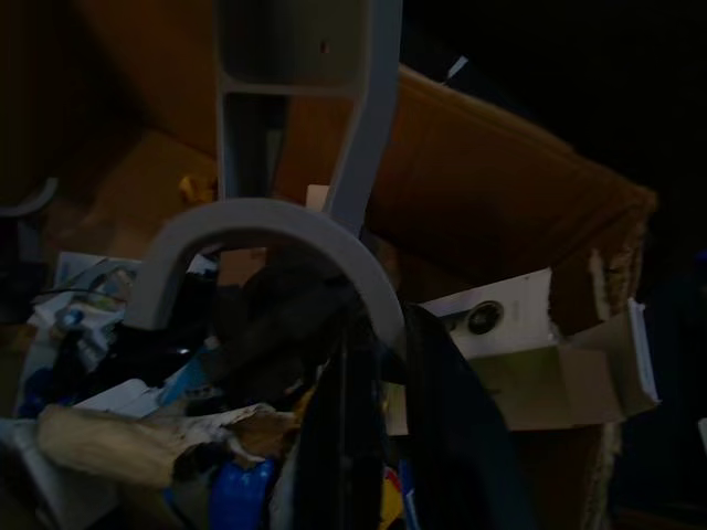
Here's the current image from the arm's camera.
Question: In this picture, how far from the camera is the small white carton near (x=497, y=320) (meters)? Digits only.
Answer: 0.266

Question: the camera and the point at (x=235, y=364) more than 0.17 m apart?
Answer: Yes.

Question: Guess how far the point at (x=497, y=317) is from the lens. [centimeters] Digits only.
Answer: 26.7

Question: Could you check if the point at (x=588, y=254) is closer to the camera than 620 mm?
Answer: Yes.

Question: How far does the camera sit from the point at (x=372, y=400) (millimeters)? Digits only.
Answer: 78

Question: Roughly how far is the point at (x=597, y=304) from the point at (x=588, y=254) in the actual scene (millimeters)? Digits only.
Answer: 47

